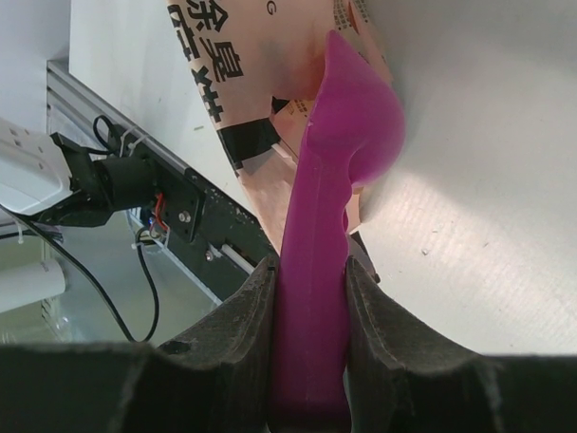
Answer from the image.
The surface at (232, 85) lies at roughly 20.9 cm from the camera.
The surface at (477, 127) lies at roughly 26.3 cm from the camera.
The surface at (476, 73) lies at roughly 25.7 cm from the camera.
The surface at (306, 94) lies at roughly 23.7 cm from the camera.
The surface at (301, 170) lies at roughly 16.1 cm from the camera.
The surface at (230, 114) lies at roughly 20.6 cm from the camera.
